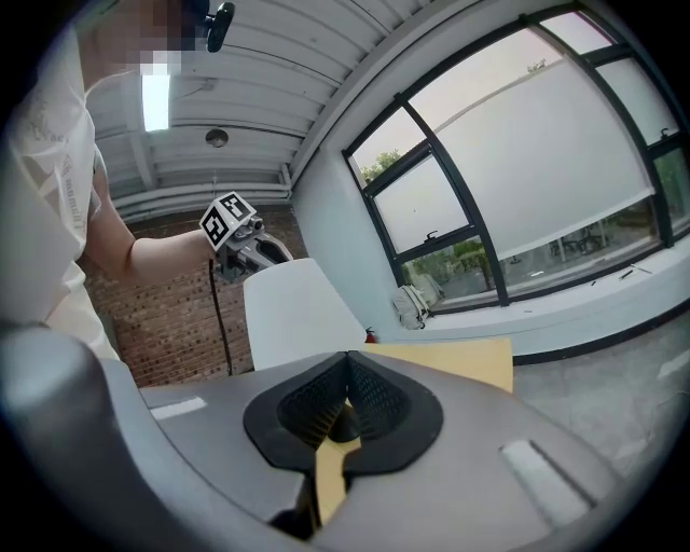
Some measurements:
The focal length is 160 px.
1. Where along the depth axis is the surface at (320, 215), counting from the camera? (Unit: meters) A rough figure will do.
2.01 m.
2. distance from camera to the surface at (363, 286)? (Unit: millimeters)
1747 mm.
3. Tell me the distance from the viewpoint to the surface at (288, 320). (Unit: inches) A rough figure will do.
8 in.
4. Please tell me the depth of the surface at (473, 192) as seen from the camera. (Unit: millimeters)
1040 mm.
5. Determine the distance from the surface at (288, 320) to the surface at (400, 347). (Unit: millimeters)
485 mm.
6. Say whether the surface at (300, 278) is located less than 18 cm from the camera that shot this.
No.
